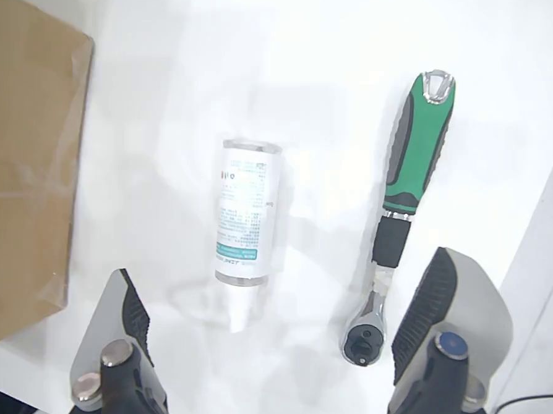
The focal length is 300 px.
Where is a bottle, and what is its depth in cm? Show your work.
Position in the image: (245, 211)
Endpoints: (217, 234), (272, 238)
Size in pixels = √((272 - 217)² + (238 - 234)²) = 55 px
Physical size ≈ 3.7 cm
Distance = focal length × physical size / size in pixels = 300 × 3.7 / 55 = 20.2 cm
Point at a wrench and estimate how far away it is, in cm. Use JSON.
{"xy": [412, 185], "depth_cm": 18.8}
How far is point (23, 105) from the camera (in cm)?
18.3
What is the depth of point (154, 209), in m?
0.244
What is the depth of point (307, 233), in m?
0.228
